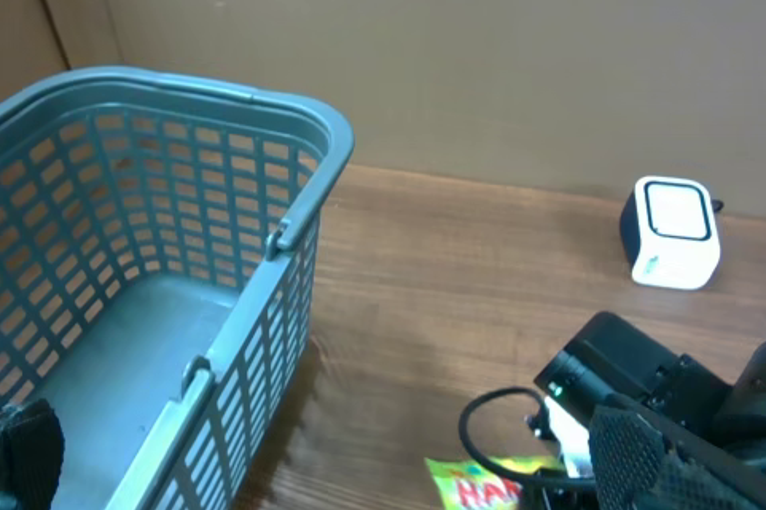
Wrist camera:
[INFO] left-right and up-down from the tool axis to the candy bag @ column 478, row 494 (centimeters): right: 13, down: 33
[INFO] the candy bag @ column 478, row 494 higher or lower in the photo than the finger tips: lower
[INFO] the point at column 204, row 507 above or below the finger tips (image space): below
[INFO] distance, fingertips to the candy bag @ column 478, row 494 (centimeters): 43
